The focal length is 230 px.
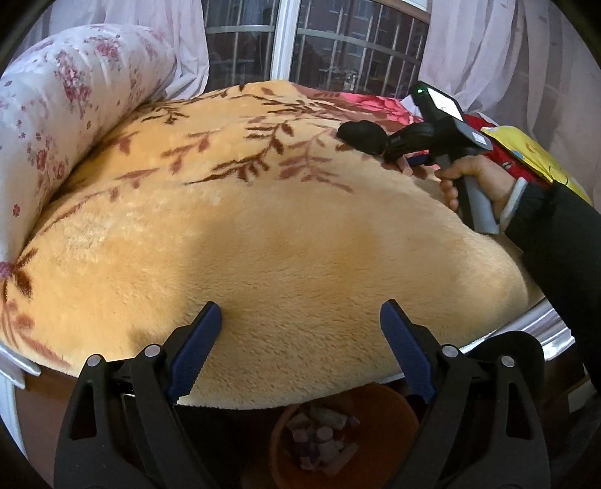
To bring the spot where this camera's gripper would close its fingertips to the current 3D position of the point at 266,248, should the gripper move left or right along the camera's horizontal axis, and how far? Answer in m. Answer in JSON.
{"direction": "left", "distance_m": 0.023}

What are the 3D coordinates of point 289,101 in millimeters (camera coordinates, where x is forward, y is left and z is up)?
(475, 31, 339)

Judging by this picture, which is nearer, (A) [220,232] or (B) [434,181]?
(A) [220,232]

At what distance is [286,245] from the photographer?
14.8 centimetres

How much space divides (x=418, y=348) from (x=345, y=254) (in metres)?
0.082

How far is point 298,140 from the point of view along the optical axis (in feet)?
1.039

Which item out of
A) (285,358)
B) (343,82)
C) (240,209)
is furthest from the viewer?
(343,82)

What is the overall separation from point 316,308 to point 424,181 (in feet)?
0.952

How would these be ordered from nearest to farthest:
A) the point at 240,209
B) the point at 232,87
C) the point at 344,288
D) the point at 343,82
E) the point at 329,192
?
the point at 344,288 → the point at 240,209 → the point at 329,192 → the point at 232,87 → the point at 343,82

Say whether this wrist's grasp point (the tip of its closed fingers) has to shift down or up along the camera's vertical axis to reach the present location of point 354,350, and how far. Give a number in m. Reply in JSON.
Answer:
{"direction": "down", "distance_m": 0.024}

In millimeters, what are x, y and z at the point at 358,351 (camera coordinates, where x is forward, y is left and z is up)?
(116, -31, -59)

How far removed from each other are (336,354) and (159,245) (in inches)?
4.96

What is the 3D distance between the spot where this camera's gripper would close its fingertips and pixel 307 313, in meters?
0.010

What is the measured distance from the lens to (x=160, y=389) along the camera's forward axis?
0.051 metres

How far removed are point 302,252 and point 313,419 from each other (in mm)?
471

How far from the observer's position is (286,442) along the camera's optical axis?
35.8 cm

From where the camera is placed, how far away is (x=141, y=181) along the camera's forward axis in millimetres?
194

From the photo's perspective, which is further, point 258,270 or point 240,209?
point 240,209

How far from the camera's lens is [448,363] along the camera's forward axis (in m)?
0.061

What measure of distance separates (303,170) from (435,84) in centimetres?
60.3

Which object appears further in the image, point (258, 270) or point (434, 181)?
point (434, 181)

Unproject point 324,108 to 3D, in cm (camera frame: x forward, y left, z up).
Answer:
(48.1, -5.2, 32.3)

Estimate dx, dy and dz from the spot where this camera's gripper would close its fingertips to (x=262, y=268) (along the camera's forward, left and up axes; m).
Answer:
(0.004, 0.023, 0.021)

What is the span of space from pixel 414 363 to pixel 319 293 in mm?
67

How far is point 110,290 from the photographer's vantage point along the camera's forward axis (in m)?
0.099

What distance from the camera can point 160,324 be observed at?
0.329ft

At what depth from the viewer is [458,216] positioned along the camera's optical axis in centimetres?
21.5
